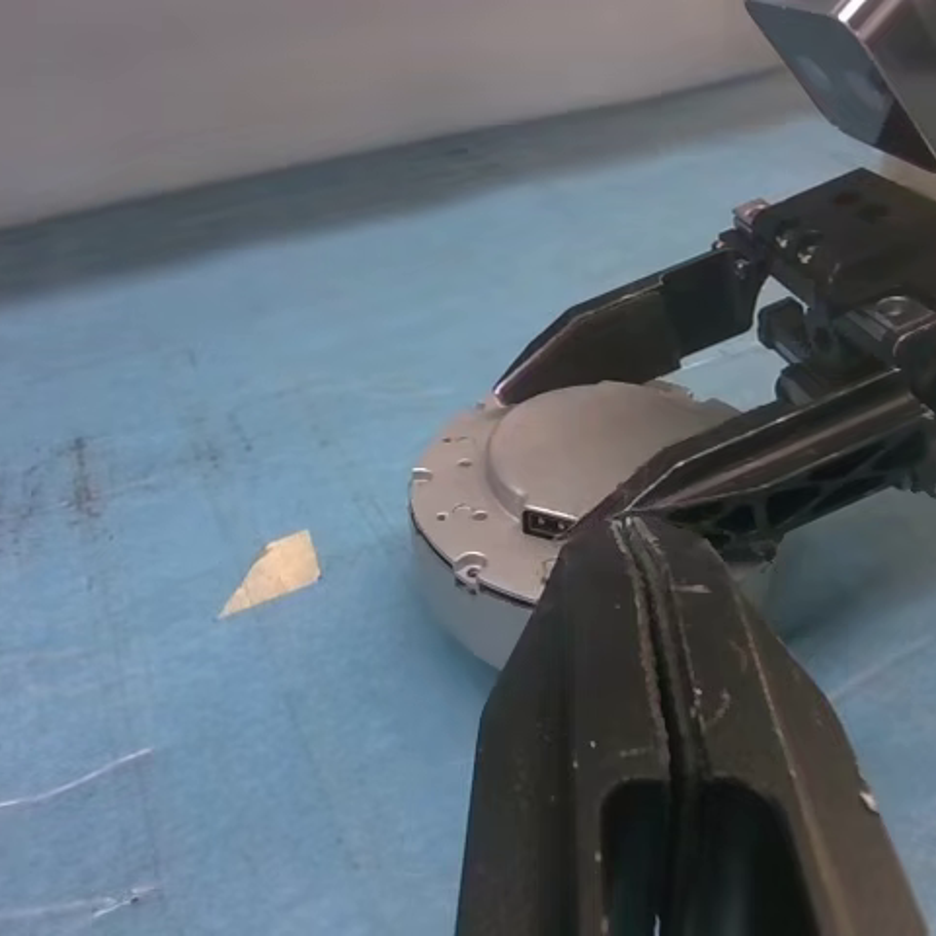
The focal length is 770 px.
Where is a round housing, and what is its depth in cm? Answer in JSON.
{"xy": [500, 566], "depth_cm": 16.2}
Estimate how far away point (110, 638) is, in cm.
20.7
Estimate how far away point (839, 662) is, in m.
0.182
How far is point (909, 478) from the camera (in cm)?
15.3
